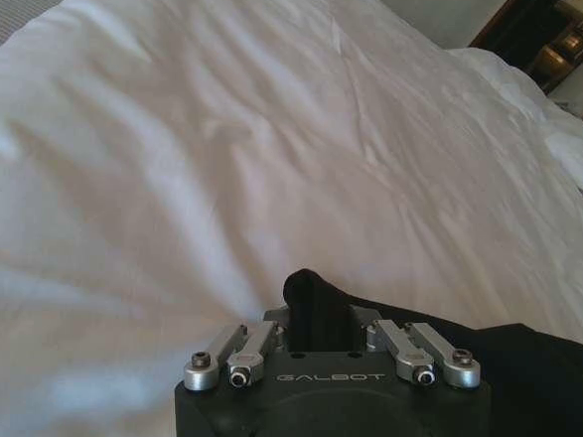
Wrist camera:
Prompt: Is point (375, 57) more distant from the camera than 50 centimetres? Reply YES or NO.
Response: YES.

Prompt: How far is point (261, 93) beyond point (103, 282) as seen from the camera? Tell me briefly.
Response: Behind point (103, 282), at a greater camera distance, sits point (261, 93), by 20.9 centimetres.

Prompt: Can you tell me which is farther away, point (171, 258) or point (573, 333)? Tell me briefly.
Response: From the camera's viewpoint, the farther of point (171, 258) and point (573, 333) is point (573, 333).

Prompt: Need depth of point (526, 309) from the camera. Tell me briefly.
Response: The range from the camera to point (526, 309) is 36.6 centimetres.

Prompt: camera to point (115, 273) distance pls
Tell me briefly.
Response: The distance between the lens and point (115, 273) is 18.0 centimetres.

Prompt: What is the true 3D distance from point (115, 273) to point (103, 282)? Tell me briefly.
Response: Point (115, 273) and point (103, 282) sit about 0.7 centimetres from each other.

